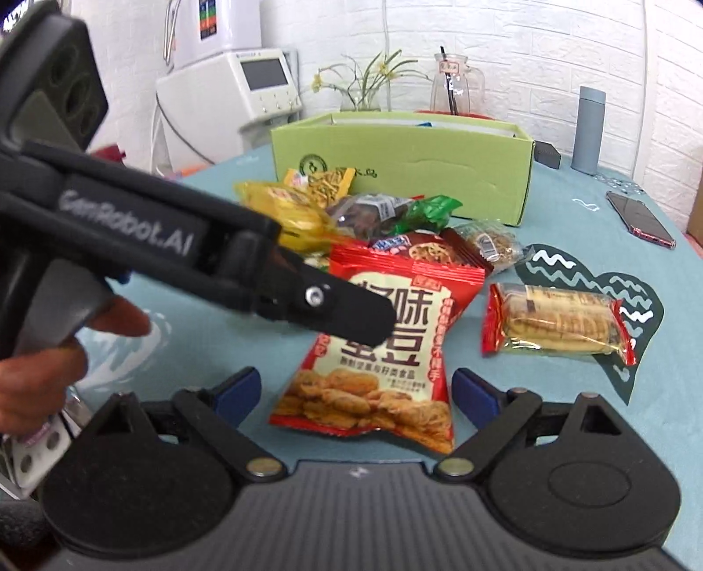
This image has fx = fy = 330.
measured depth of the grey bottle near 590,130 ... 18.9 in
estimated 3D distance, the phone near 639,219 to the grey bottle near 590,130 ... 11.1 in
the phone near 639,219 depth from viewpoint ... 12.9 in
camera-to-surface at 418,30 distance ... 24.8 in
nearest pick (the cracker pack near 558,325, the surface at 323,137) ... the cracker pack near 558,325
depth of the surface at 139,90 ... 31.5 in
